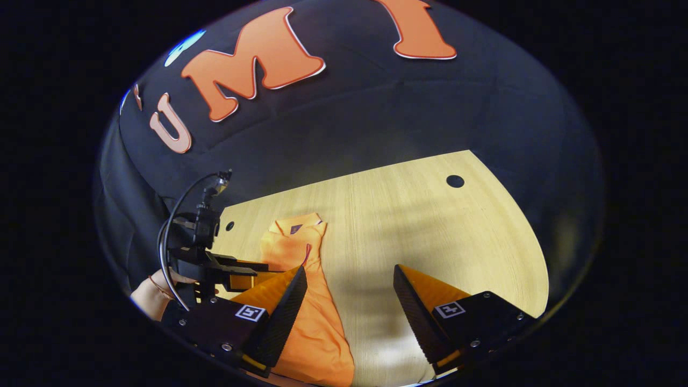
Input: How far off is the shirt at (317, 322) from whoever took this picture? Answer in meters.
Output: Around 0.244 m
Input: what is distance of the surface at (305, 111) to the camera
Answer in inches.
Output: Around 14.0 in
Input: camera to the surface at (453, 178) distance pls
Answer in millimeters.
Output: Around 412 mm
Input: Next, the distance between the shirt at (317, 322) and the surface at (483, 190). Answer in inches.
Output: Around 20.6 in
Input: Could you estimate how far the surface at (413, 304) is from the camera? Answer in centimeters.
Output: Around 8.4 cm
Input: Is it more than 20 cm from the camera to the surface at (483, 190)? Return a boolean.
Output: True
